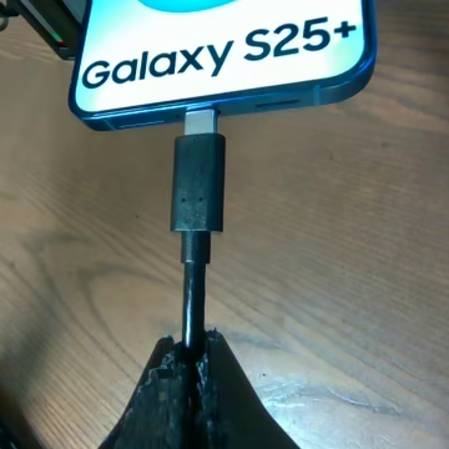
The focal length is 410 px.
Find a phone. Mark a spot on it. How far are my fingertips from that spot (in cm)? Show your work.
Where the fingertips would meet: at (178, 371), depth ≈ 9.5 cm
Phone: at (240, 56), depth ≈ 9.9 cm
Ahead = object depth − fingertip depth = 9.9 − 9.5 = 0.4 cm
Right of the fingertips ≈ 1.5 cm
Down from the fingertips ≈ -7.6 cm
Distance = √(ahead² + right² + down²) = √(0.4² + 1.5² + (-7.6)²) = 7.8 cm
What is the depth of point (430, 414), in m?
0.234
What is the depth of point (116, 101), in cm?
10.8
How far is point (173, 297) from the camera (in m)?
0.345
